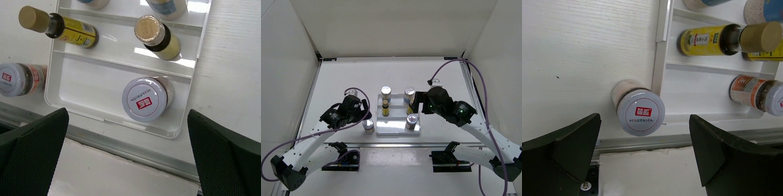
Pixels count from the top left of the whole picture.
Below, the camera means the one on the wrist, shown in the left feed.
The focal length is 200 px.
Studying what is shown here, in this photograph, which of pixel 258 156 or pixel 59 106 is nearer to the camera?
pixel 258 156

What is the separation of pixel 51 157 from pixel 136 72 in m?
0.264

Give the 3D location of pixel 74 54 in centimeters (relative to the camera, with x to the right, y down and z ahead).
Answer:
(-11.1, -8.8, 40.0)

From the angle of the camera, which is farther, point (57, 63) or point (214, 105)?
point (57, 63)

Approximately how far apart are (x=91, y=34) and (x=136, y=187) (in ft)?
0.975

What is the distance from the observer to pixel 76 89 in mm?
414

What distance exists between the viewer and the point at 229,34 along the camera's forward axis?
0.315m

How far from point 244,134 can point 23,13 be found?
0.369 m

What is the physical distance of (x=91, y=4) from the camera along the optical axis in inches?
13.56

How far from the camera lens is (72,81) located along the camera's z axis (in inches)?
16.32

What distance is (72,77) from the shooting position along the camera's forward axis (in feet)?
1.358

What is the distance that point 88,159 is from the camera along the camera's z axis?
1.381 feet

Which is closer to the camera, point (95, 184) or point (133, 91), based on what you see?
point (133, 91)

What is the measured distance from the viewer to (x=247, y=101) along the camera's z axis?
316 millimetres

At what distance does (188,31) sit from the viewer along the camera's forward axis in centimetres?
33.0

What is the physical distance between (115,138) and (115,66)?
0.462ft

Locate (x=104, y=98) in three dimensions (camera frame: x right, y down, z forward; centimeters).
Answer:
(-5.1, 0.1, 39.5)
